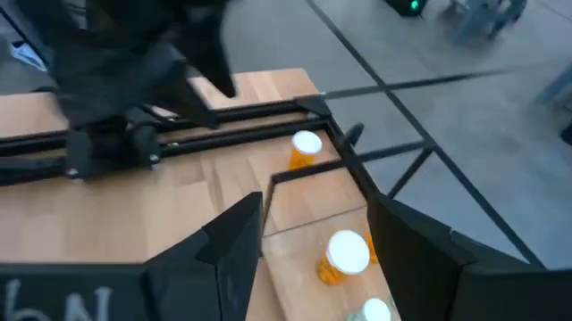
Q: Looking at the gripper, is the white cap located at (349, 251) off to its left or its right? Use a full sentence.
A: With the gripper as reference, the white cap located at (349, 251) sits to the right.
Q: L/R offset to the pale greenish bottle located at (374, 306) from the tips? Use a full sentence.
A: In the left-right direction, the pale greenish bottle located at (374, 306) is displaced from the claw by 7.7 centimetres to the right.
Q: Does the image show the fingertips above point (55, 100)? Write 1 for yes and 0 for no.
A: 0.
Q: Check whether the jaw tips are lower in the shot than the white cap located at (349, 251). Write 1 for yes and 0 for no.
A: 0.
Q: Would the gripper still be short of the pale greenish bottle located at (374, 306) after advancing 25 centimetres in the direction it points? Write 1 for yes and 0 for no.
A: 0
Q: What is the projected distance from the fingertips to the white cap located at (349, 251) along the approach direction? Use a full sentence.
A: Along where the gripper points, the separation between its tips and the white cap located at (349, 251) is 15.3 centimetres.
